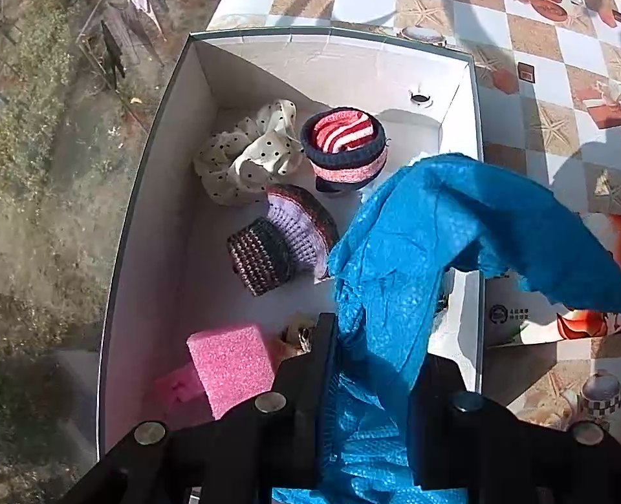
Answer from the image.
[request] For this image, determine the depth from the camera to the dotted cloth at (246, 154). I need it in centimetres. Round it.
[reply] Roughly 26 centimetres
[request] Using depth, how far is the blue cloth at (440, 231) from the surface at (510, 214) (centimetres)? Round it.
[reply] Roughly 2 centimetres
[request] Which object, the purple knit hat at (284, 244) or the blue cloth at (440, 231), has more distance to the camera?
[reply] The purple knit hat
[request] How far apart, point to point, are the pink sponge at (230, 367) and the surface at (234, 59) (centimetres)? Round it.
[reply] Roughly 22 centimetres
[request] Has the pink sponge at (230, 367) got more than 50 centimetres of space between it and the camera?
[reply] Nope
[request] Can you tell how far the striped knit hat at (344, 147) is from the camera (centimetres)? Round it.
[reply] Roughly 26 centimetres
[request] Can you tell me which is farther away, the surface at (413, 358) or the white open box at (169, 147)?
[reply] The white open box at (169, 147)
